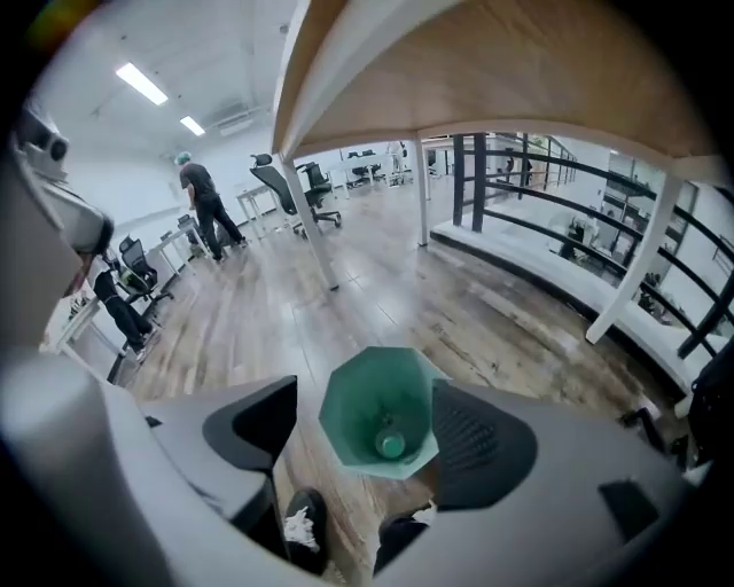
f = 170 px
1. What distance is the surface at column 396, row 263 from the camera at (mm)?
1028 mm.
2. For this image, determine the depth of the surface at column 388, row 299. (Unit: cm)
Estimated at 81 cm.
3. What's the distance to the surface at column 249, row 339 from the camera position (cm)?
It's 80 cm away.
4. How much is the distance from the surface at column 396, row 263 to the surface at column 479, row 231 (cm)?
The distance is about 58 cm.
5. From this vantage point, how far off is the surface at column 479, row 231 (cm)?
It's roughly 94 cm from the lens.
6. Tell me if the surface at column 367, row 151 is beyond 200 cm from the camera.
Yes.
